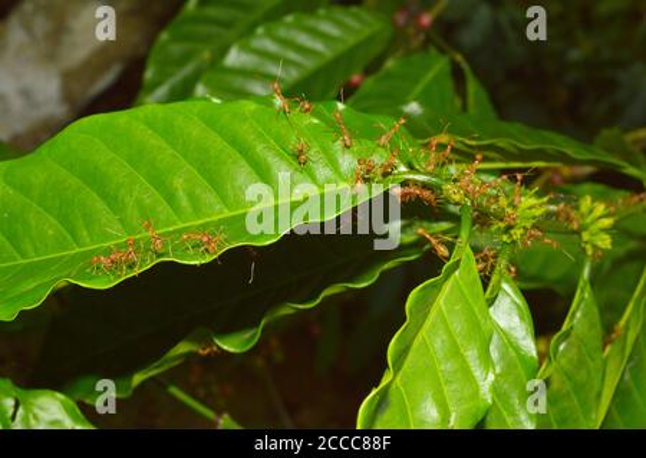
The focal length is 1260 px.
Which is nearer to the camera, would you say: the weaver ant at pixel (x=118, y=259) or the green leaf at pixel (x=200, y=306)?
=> The weaver ant.
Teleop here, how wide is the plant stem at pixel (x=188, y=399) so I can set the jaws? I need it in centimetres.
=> Roughly 0.3 centimetres.
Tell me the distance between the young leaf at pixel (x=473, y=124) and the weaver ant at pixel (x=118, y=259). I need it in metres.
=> Approximately 0.111 metres.
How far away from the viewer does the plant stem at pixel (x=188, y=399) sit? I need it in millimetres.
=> Depth: 386 millimetres.
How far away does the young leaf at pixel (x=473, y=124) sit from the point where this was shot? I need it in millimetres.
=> About 349 millimetres.
